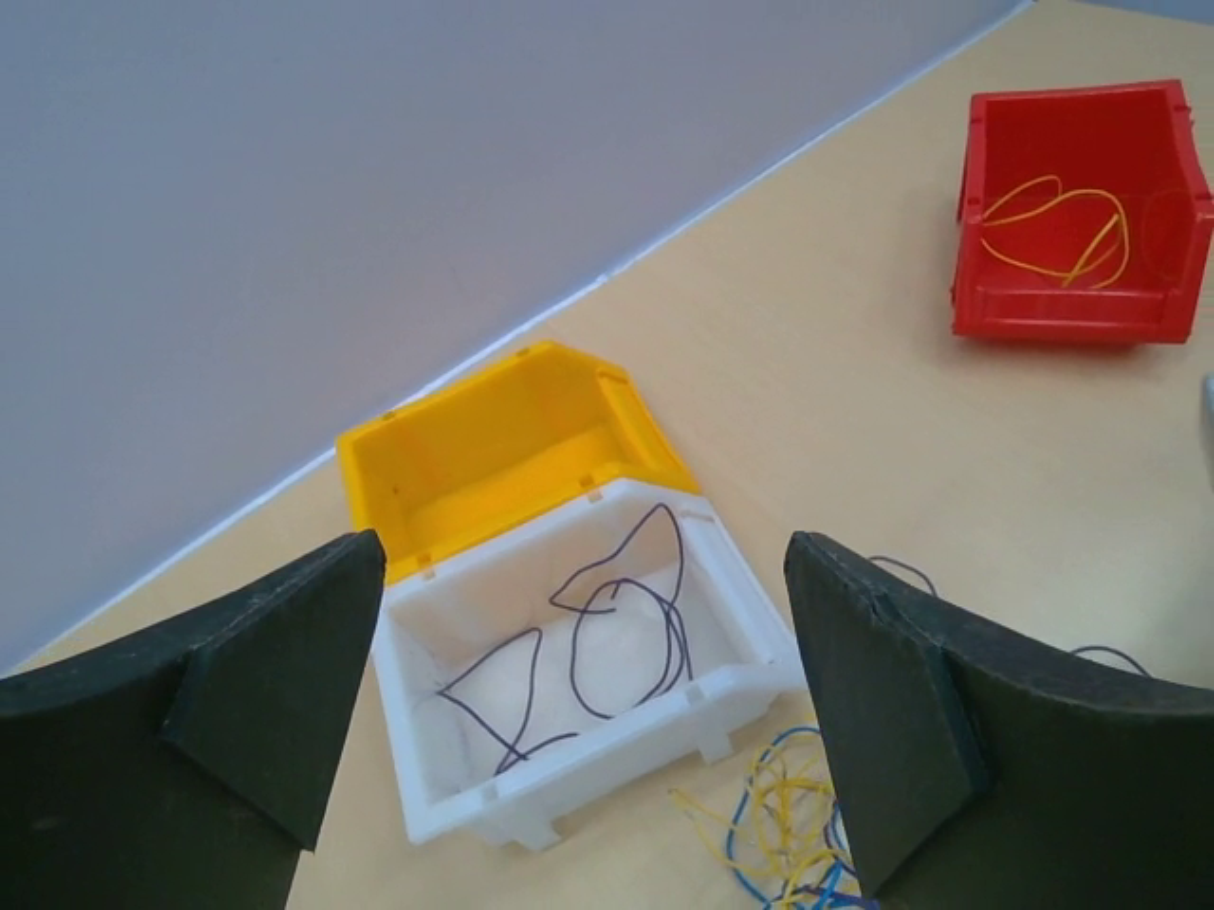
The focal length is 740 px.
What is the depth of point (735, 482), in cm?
44.9
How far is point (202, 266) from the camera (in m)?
0.43
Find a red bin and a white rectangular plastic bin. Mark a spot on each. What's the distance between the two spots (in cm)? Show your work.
Red bin: at (1085, 179), depth ≈ 50.4 cm
White rectangular plastic bin: at (452, 611), depth ≈ 38.0 cm
Difference in the image plane ≈ 48.9 cm
Depth difference = 50.4 − 38.0 = 12.4 cm
Straight-line distance = √(difference in the image plane² + depth difference²) = √(48.9² + 12.4²) = 50.4 cm
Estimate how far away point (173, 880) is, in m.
0.08
